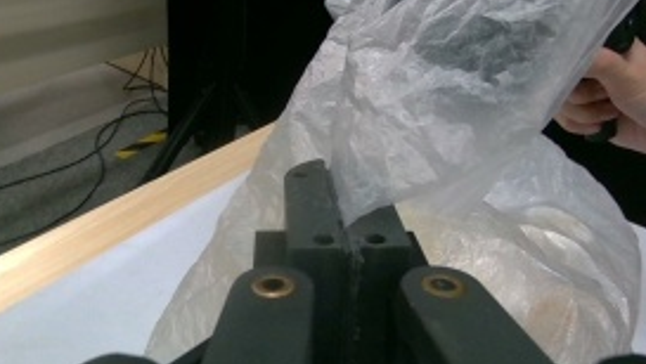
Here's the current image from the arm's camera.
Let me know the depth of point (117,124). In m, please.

1.89 meters

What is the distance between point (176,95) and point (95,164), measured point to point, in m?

0.38 meters

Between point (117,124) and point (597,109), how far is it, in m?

1.79 meters

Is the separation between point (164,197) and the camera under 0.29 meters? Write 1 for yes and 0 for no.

0

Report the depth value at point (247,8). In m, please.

1.50 meters

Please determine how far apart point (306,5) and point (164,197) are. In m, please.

1.12 meters

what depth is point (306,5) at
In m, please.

1.47 meters

